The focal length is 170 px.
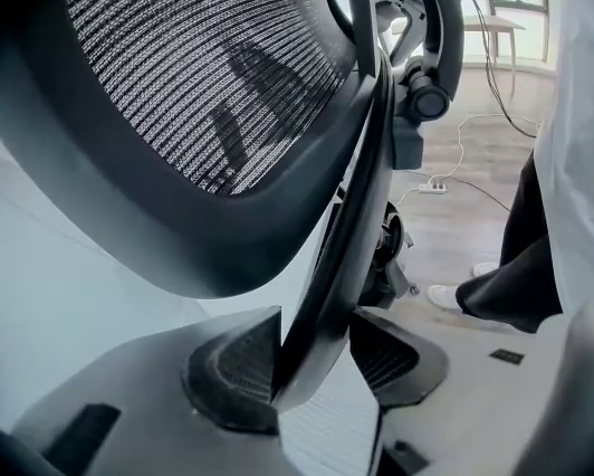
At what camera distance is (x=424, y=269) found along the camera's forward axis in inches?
33.24

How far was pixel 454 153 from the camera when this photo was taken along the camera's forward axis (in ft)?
3.017

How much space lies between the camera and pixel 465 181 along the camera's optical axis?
82.5 centimetres

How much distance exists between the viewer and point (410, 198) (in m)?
1.051

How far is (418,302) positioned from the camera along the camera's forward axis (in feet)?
2.621

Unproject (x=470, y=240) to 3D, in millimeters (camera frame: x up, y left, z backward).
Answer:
(-37, -1043, -719)

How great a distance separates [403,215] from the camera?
1041 mm

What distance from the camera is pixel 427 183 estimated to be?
1006mm

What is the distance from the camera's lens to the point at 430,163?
103.4cm

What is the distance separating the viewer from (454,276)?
72.2 centimetres

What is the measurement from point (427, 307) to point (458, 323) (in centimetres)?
19.9

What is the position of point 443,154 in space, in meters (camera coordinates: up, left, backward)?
(0.672, -1.189, -0.980)

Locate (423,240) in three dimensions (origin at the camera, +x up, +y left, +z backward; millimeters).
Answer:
(-29, -804, -904)
